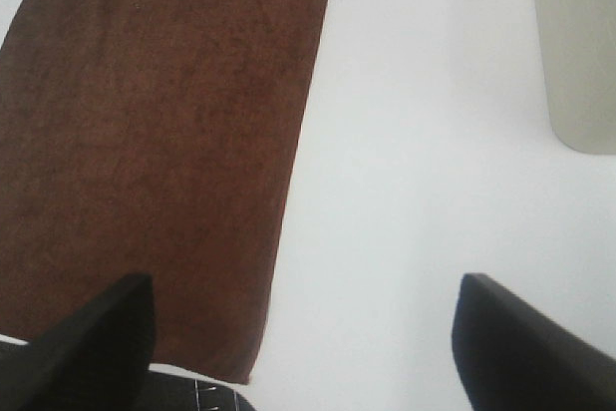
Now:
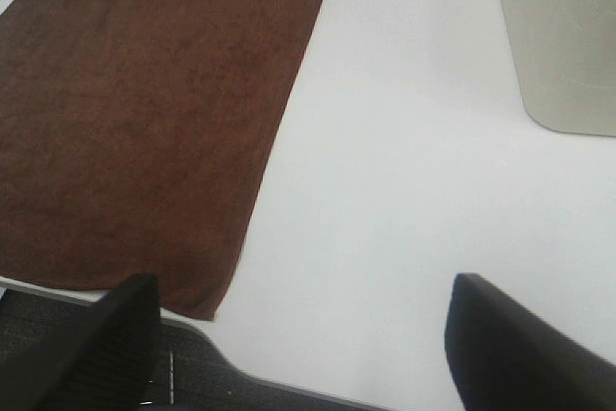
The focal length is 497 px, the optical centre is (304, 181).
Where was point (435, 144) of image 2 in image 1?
[452, 176]
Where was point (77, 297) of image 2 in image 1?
hidden
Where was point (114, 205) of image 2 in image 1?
[145, 269]
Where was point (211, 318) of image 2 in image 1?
[246, 381]
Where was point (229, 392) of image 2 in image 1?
hidden
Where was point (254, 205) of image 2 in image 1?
[276, 262]
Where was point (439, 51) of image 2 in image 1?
[457, 54]
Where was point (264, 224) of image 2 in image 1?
[287, 282]
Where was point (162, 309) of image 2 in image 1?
[201, 375]
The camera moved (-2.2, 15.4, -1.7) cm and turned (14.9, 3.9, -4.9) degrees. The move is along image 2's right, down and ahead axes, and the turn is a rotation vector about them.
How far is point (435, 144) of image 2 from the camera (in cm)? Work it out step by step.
In image 1: (452, 176)
Lens distortion: small
Without the rotation = (452, 176) rotated by (-14.9, -3.9, 4.9) degrees = (414, 318)
Parallax in y = 318 - 144 = 174 px
Pixels from centre = 318 - 181 = 137 px
Depth = (focal length * move down - pixels from centre * move ahead) / parallax = (497 * 15.4 - 137 * (-1.7)) / 174 = (7653.8 - (-232.9)) / 174 = 7886.7 / 174 = 45.3 cm
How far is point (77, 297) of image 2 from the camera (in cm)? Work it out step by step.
In image 1: hidden, so can't triangulate
Depth: about 37.3 cm
